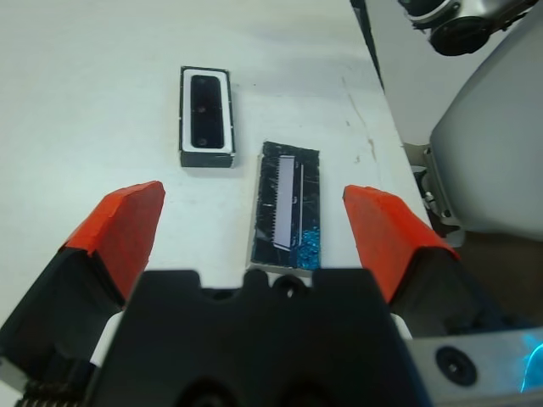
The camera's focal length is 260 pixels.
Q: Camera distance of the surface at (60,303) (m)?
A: 0.064
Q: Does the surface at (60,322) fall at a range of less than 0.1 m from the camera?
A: yes
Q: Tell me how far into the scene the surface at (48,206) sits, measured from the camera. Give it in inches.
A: 7.7
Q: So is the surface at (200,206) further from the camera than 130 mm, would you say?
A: yes
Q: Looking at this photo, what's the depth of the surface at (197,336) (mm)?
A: 47
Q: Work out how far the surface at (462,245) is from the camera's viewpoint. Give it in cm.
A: 36.9
